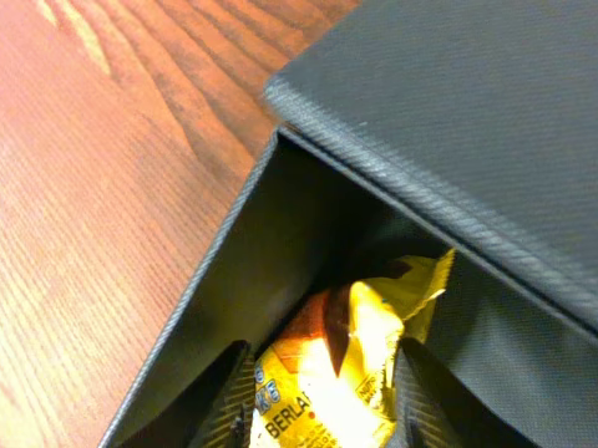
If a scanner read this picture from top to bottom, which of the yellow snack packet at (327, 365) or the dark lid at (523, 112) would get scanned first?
the dark lid
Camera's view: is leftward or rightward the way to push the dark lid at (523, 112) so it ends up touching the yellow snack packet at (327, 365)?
leftward
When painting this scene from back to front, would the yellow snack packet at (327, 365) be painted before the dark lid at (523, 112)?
yes
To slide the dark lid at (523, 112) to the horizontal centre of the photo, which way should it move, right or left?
left
